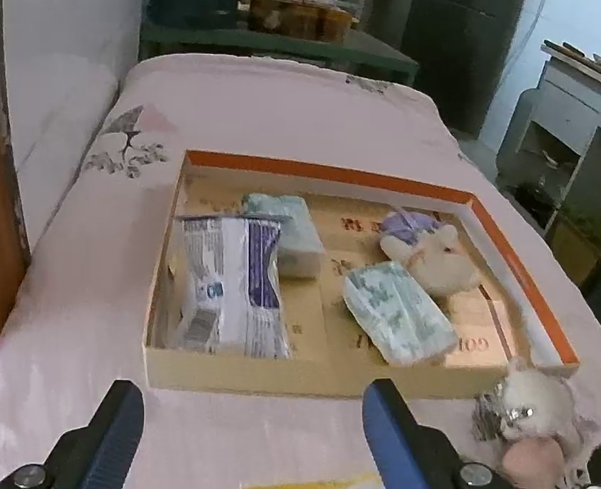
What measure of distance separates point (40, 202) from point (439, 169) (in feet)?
1.574

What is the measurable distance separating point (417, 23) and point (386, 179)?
2.029 metres

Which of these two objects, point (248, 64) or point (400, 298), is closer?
point (400, 298)

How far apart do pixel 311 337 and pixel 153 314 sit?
10.1 centimetres

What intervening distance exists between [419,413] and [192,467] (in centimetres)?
13.9

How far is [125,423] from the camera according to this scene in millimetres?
93

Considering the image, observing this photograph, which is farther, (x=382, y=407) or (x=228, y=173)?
(x=228, y=173)

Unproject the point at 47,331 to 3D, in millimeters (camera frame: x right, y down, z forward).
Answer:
(-155, 52, 237)

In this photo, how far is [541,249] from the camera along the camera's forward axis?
1.543 ft

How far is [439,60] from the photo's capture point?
2213 millimetres

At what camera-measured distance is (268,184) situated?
1.344ft

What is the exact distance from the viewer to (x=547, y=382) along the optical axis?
0.222 metres

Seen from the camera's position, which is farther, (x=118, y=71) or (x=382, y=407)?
(x=118, y=71)

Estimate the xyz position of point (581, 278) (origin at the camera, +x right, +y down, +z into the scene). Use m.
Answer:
(0.971, 0.100, 1.297)

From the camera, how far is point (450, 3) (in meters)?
2.012

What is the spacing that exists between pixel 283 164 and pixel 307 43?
884 millimetres

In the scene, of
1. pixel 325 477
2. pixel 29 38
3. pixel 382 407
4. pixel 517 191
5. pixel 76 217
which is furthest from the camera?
pixel 517 191

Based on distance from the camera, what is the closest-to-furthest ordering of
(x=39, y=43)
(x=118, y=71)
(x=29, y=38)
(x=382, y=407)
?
(x=382, y=407), (x=29, y=38), (x=39, y=43), (x=118, y=71)

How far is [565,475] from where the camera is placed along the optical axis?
0.230 metres

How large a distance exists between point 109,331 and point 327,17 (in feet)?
3.835

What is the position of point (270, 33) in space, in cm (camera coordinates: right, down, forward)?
(-7.3, -59.5, 114.8)

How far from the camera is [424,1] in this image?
1.982 meters

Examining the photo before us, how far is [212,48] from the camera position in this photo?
1125 millimetres
